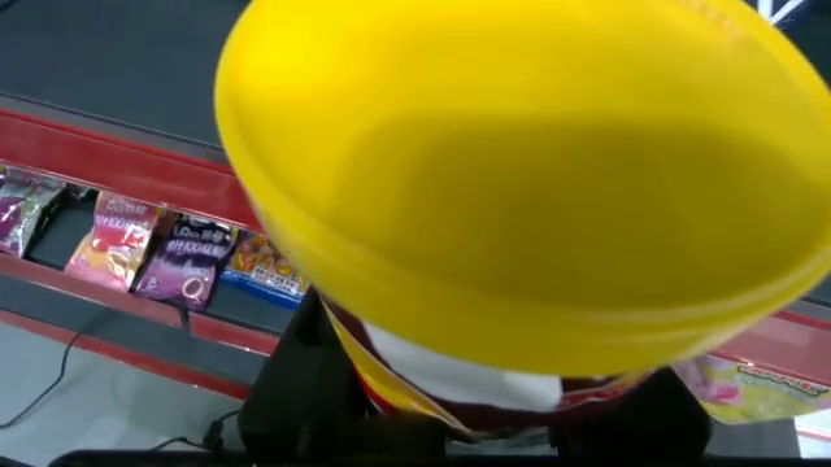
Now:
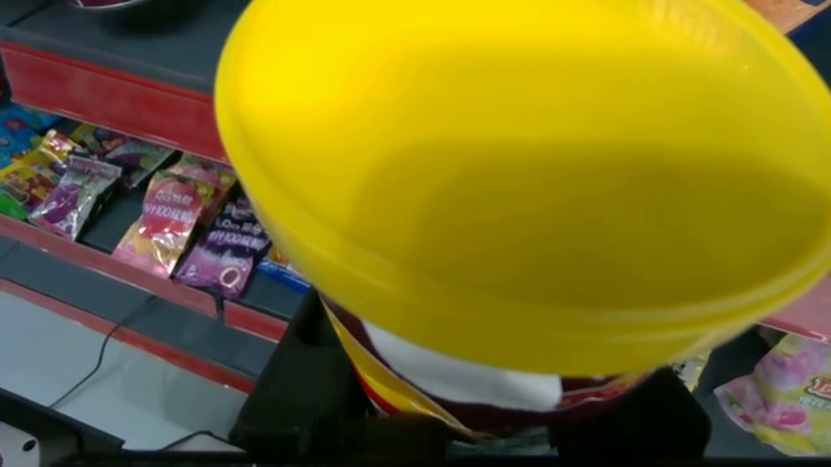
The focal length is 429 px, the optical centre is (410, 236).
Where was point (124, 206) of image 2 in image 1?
[71, 220]
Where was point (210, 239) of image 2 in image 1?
[169, 249]
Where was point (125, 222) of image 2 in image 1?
[75, 236]
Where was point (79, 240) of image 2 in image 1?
[27, 257]
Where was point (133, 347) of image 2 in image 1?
[98, 354]
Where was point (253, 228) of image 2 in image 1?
[214, 236]
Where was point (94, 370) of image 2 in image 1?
[58, 379]
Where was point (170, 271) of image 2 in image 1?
[129, 285]
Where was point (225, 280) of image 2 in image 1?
[188, 291]
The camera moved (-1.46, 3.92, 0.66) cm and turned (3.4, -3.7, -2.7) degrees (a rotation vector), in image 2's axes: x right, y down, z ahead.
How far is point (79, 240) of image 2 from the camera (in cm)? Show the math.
Same point in image 1: (27, 257)
Lens distortion: small
Corrected for the turn = (27, 257) rotated by (-3.4, 3.7, 2.7) degrees = (72, 264)
Disparity in y = 264 - 240 = 24 px
Pixels from centre = 264 - 236 = 28 px
Depth = (focal length * move down - pixels from centre * move ahead) / disparity = (429 * 3.92 - 28 * 0.66) / 24 = (1681.68 - 18.48) / 24 = 1663.2 / 24 = 69.3 cm
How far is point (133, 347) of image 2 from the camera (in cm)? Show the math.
Same point in image 1: (98, 354)
Lens distortion: small
Corrected for the turn = (98, 354) rotated by (-3.4, 3.7, 2.7) degrees = (128, 362)
Disparity in y = 362 - 347 = 15 px
Pixels from centre = 362 - 236 = 126 px
Depth = (focal length * move down - pixels from centre * move ahead) / disparity = (429 * 3.92 - 126 * 0.66) / 15 = (1681.68 - 83.16) / 15 = 1598.52 / 15 = 106.6 cm
